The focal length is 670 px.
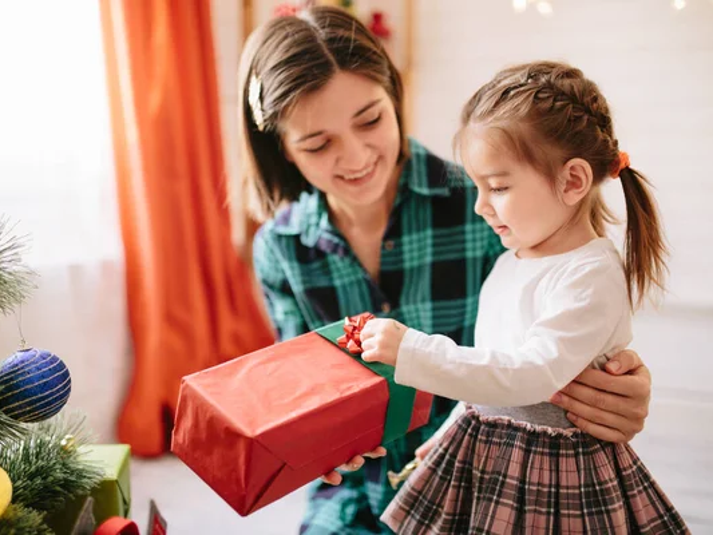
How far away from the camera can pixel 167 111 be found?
76.4 inches

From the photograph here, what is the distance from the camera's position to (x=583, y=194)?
944 mm

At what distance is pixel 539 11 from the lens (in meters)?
1.91

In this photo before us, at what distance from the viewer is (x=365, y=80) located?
1188mm

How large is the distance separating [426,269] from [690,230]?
807 mm

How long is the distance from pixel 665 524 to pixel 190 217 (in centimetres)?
152

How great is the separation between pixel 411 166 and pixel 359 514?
0.72 m

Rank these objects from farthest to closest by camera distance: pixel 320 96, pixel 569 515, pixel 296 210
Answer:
1. pixel 296 210
2. pixel 320 96
3. pixel 569 515

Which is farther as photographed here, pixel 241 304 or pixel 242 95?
pixel 241 304

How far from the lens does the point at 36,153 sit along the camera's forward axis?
1749 millimetres

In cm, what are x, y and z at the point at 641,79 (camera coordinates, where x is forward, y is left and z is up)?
(178, -75, 49)

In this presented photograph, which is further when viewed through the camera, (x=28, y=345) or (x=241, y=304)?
(x=241, y=304)

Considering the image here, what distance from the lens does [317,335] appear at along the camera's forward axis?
40.8 inches

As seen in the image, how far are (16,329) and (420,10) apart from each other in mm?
1509

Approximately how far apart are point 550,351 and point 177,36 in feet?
4.97

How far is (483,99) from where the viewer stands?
97 centimetres

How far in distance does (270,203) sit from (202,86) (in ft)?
2.48

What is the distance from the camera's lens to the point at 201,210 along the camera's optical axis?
2069 millimetres

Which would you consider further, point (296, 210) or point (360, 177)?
point (296, 210)

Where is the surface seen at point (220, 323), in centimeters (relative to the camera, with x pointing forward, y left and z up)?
(215, 43, -18)

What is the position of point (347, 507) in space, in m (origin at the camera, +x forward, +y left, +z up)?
(1.38, 0.02, -0.49)

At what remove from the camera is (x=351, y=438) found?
91cm

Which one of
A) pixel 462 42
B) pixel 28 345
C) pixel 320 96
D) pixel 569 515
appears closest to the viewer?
pixel 569 515
